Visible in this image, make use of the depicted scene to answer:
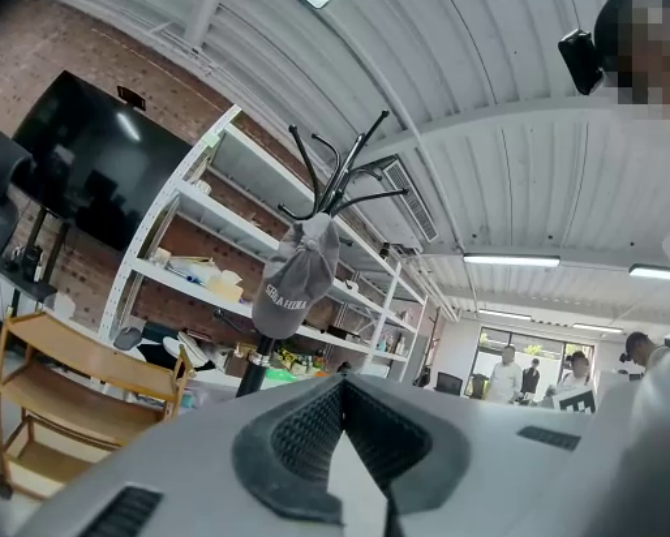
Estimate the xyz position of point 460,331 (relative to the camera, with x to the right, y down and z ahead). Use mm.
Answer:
(3953, 1957, 5341)

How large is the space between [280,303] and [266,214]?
1577mm

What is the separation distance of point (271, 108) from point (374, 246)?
2147 millimetres

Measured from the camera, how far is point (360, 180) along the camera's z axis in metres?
1.991

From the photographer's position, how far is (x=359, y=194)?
2205 millimetres

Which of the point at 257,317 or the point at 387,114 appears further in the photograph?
the point at 387,114

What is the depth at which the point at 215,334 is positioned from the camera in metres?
1.463

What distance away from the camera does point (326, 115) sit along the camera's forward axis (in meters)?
1.704

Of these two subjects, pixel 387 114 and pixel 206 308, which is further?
pixel 206 308

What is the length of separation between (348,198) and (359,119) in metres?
0.892

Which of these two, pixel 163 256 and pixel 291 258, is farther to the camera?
pixel 163 256

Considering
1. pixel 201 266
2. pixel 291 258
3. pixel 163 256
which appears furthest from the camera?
pixel 201 266

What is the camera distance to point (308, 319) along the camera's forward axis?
6.918 ft

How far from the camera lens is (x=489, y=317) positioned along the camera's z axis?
4.952 meters

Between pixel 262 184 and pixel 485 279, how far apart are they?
4181 mm

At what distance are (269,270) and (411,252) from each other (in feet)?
9.911

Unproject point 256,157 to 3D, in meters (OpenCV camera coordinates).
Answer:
(-0.464, -0.662, 1.044)

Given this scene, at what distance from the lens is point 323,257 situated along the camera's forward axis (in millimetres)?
362

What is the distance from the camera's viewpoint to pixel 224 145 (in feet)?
3.474

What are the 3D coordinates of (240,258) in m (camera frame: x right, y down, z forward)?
(-0.815, -0.090, 1.611)

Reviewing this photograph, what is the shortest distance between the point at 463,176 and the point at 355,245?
1.367 m

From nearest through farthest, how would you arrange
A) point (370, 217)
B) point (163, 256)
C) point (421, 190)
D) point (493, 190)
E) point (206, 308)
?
1. point (163, 256)
2. point (206, 308)
3. point (493, 190)
4. point (421, 190)
5. point (370, 217)

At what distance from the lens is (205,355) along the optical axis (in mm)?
1017
